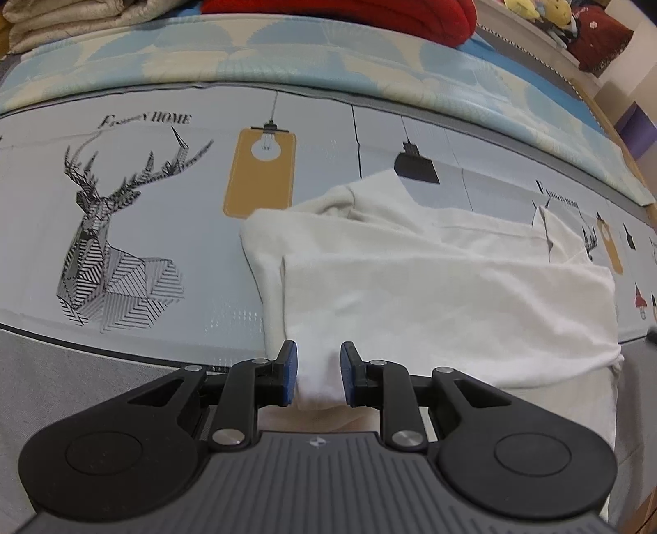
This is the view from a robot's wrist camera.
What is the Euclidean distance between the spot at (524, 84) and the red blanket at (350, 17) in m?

0.459 m

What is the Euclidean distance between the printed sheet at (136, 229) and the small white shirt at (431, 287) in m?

0.260 m

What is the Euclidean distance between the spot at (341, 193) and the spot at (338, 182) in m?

0.047 m

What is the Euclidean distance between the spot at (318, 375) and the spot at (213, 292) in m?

0.102 m

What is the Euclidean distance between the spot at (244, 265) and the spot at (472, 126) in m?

0.406 m

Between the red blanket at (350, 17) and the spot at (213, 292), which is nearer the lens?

The spot at (213, 292)

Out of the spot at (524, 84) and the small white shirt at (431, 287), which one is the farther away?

The spot at (524, 84)

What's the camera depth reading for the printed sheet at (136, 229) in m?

0.230 m

